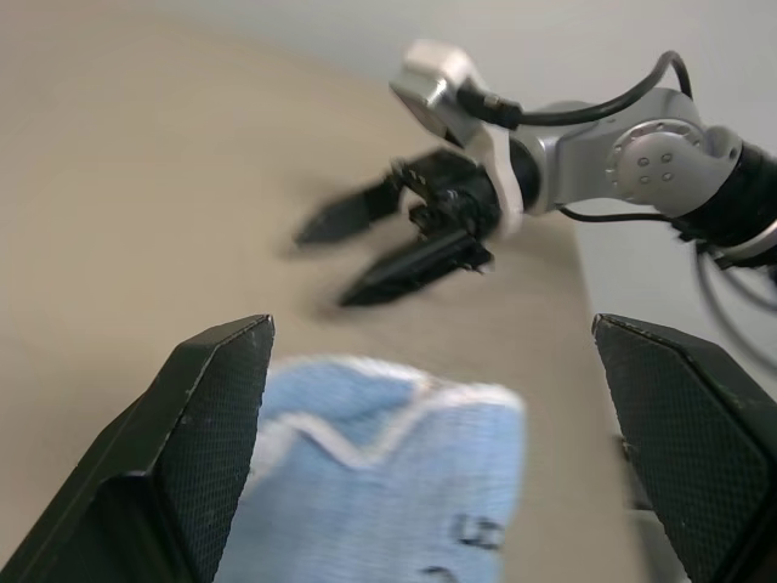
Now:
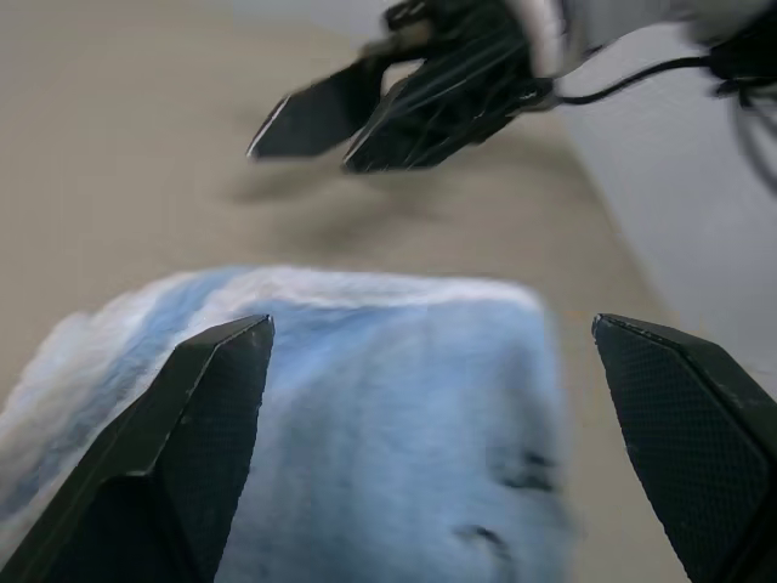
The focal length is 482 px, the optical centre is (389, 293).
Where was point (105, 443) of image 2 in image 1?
on the gripper
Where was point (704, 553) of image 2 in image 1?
on the gripper
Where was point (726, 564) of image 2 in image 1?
on the gripper
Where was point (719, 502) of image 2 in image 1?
on the gripper
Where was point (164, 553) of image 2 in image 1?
on the gripper
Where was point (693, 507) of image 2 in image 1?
on the gripper
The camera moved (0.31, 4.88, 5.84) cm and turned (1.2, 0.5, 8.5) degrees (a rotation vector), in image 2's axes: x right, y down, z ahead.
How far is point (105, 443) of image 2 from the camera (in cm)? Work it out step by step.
Match in image 1: it moves with the camera, so can't triangulate
Estimated depth ~ 6.0 cm
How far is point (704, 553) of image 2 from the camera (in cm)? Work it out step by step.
Match in image 1: it moves with the camera, so can't triangulate
Estimated depth ~ 6.7 cm
